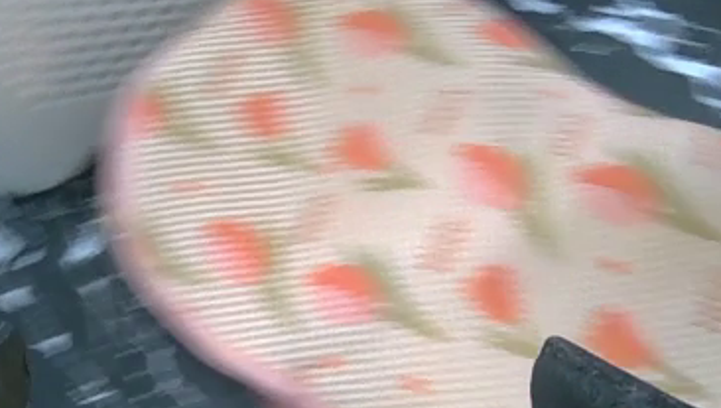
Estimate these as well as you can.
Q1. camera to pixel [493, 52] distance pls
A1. 13.5 inches

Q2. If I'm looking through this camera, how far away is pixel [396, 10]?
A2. 14.2 inches

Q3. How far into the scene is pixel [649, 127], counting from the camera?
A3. 12.6 inches

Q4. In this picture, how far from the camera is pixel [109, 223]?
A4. 15.5 inches

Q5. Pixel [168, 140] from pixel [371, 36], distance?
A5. 3.7 inches

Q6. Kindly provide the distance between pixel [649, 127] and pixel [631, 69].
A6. 2.5 inches

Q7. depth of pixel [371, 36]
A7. 14.1 inches

